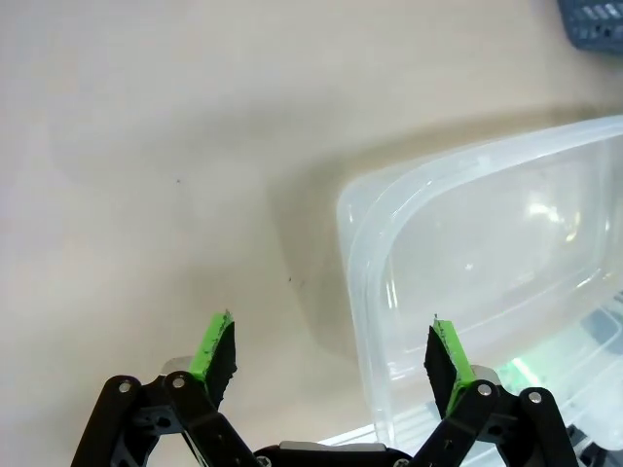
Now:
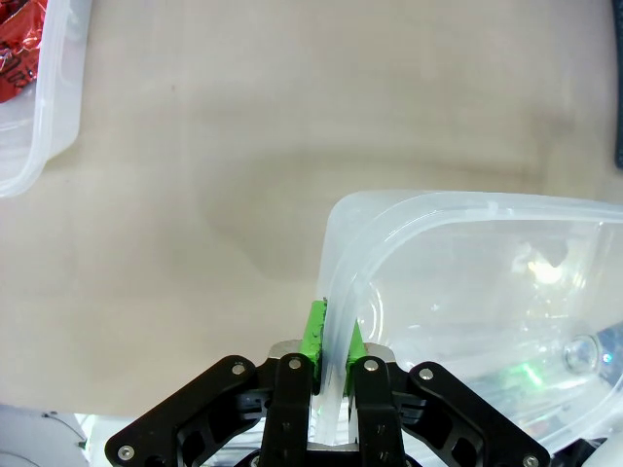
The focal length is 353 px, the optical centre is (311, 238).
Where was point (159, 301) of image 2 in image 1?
out of view
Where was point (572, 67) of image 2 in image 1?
out of view
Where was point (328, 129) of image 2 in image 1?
out of view
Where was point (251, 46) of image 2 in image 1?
out of view
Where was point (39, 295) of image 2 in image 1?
out of view
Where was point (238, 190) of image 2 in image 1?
out of view
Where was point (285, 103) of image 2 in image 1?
out of view
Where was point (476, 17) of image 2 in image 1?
out of view
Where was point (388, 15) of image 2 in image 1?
out of view
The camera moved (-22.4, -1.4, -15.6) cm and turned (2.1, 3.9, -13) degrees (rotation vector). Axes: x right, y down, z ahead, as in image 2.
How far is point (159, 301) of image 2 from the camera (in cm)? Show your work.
In image 1: out of view, so can't triangulate
Depth by eye ≈ 29.9 cm
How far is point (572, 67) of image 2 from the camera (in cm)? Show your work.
In image 1: out of view, so can't triangulate
Depth by eye ≈ 30.5 cm
